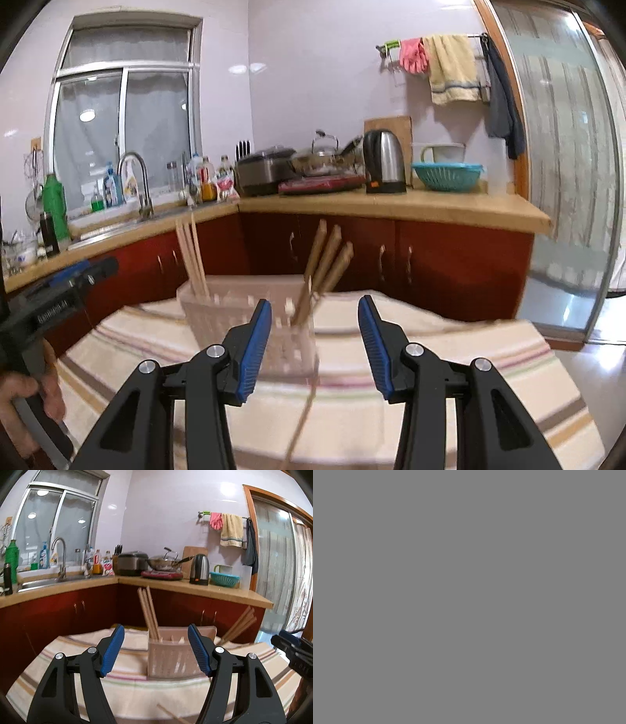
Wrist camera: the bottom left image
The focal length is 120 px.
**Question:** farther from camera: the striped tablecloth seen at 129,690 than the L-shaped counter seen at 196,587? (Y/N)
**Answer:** N

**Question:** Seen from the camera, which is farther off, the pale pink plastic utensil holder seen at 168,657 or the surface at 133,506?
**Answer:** The surface at 133,506 is further.

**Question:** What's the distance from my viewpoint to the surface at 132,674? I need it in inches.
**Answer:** 11.5 inches or so.

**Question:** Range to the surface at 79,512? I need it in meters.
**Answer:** 1.033 meters.

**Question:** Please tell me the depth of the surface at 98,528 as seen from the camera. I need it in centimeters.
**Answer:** Close to 120.6 centimeters.

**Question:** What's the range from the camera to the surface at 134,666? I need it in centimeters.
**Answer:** Roughly 32.4 centimeters from the viewpoint.

